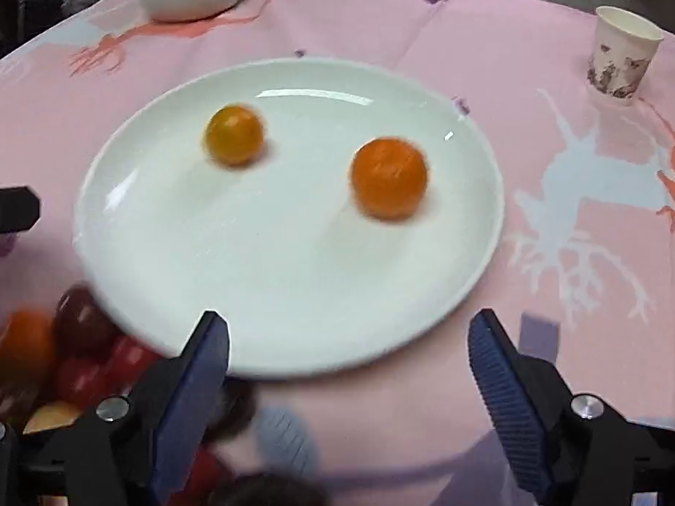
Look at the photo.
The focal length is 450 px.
Check which of the paper cup @ x=627, y=41 and the white oval plate @ x=314, y=286 is farther from the camera.
Options: the white oval plate | the paper cup

the paper cup

Before I pick it up, is the orange @ x=387, y=173 wider than 3 in?
Options: No | Yes

No

Could you estimate how far the orange @ x=387, y=173 is from the camera?
Options: 10 in | 4 in | 16 in | 6 in

10 in

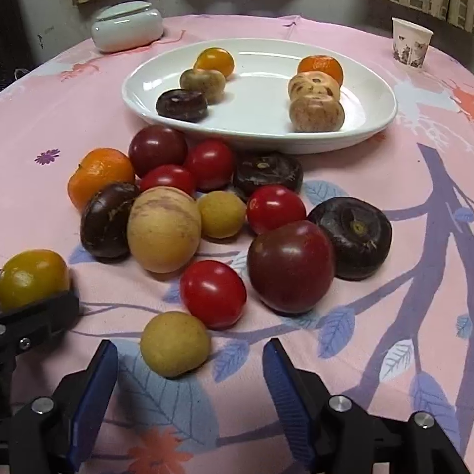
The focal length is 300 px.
Check which of the large tan fruit @ x=164, y=225 and the white oval plate @ x=252, y=114 is farther from the camera.
Options: the white oval plate | the large tan fruit

the white oval plate

Before I pick it up, is the large tan fruit @ x=164, y=225 wider than 3 in?
Options: No | Yes

No

Could you estimate how far the small tan round fruit @ x=175, y=341 is from the camera?
Options: 7 in | 5 in

5 in

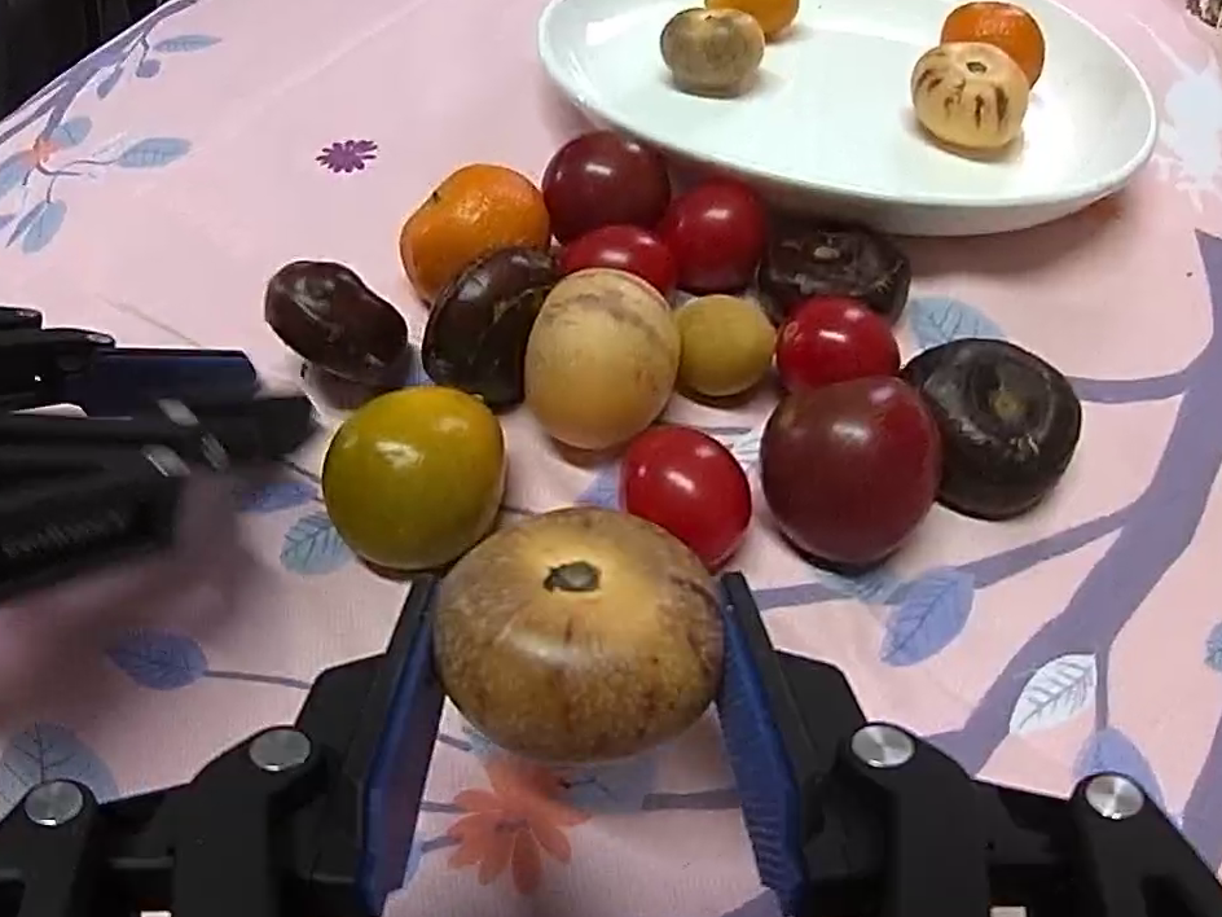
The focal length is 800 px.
Check which of the brown round fruit @ x=583, y=623 and the white plate @ x=827, y=137 is farther from the camera.
Options: the white plate | the brown round fruit

the white plate

Before I pick it up, is the brown round fruit @ x=583, y=623 wider than 3 in?
Options: Yes | No

No

Could you estimate how far the round tan fruit @ x=605, y=342 is from the camera?
Options: 2 in | 3 in | 7 in | 5 in

7 in

